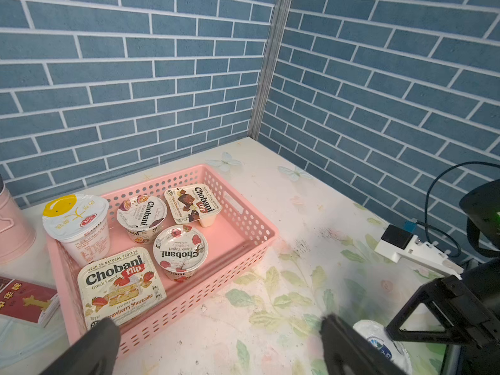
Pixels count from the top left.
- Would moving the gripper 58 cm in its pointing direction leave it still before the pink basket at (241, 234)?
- no
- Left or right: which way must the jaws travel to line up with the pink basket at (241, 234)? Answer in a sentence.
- Relative to the gripper, the pink basket at (241, 234) is on the right.
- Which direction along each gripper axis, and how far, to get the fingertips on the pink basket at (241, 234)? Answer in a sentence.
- You'd move 5.0 cm to the right, 19.2 cm down and 32.4 cm forward.
